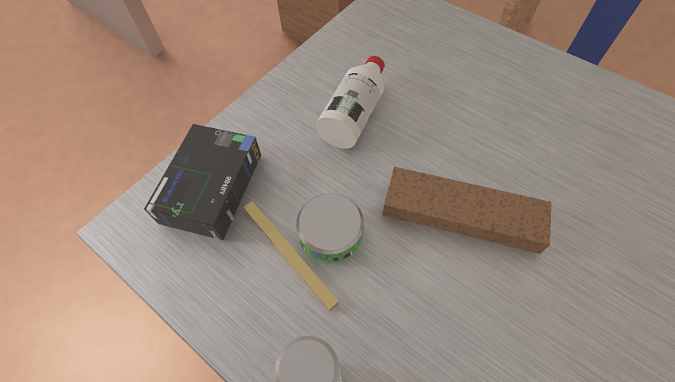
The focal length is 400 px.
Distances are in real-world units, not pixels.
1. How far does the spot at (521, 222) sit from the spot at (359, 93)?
Approx. 0.276 m.
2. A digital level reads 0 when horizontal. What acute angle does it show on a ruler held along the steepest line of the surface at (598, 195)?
Approx. 0°.
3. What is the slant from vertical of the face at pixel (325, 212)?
Approx. 90°.
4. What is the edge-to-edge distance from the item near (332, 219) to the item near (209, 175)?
Approx. 0.092 m.
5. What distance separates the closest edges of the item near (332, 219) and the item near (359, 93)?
Approx. 0.089 m.
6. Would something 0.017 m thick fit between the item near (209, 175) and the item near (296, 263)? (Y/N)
N.
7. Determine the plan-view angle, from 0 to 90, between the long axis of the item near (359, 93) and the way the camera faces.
Approx. 27°.
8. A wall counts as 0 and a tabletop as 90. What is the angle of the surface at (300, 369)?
Approx. 90°.
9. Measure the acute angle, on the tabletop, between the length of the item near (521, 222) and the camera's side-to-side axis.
Approx. 16°.
